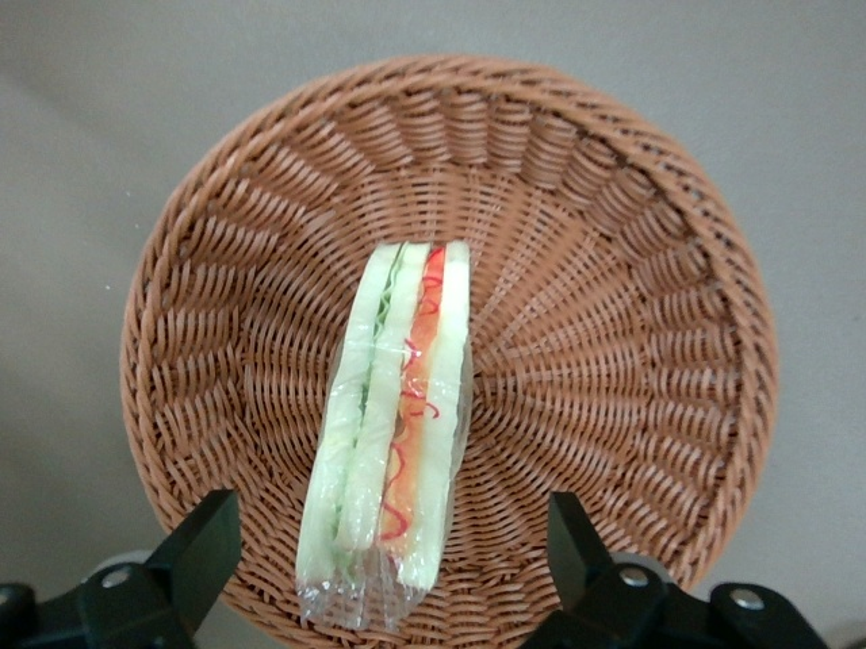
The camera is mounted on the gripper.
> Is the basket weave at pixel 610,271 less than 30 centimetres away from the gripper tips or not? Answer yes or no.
Yes
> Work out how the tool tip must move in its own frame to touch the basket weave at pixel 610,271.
10.1 centimetres to the right; 6.5 centimetres up; 11.5 centimetres forward
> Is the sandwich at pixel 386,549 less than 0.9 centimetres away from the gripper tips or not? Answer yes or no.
No
